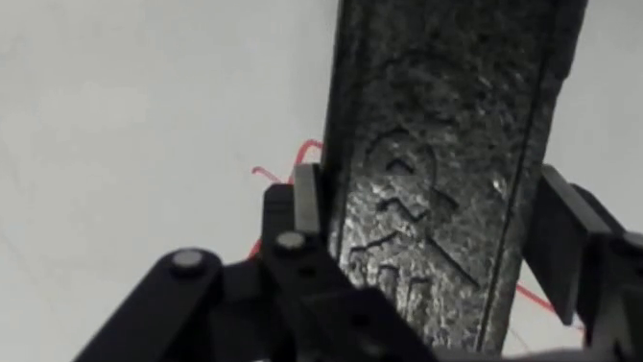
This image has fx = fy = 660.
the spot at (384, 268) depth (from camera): 0.164 metres
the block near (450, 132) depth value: 0.153 metres
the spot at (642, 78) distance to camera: 0.217 metres
